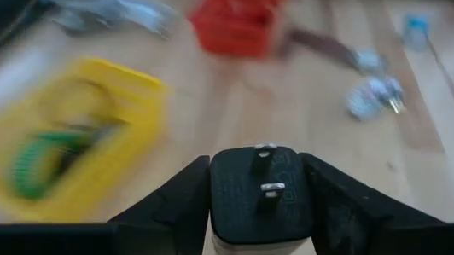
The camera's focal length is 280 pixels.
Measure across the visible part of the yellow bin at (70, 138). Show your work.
True span ≈ 11.9 cm
Endpoints: (33, 92), (111, 189)
Span in pixels = √((111 − 33)² + (189 − 92)²) = 124 px
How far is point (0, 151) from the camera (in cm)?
24.1
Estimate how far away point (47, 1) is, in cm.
48.8
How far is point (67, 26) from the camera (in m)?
0.42
